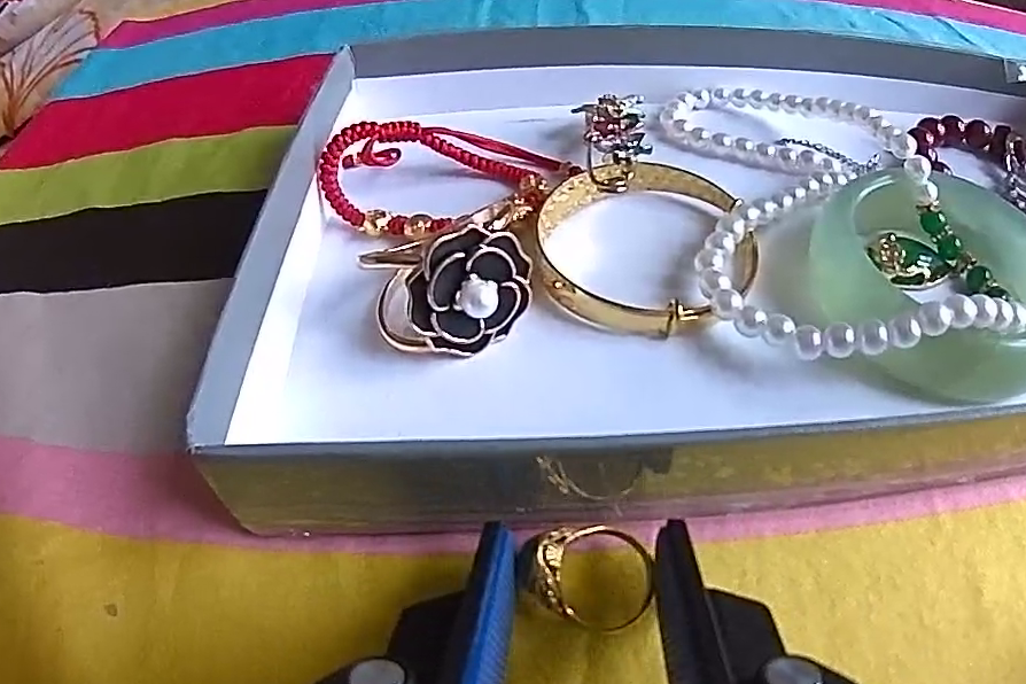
In image terms, the vertical direction the black flower brooch must move to reach the shallow grey box at column 292, row 484 is down.
The horizontal direction the black flower brooch must move in the image to reach the shallow grey box at column 292, row 484 is left.
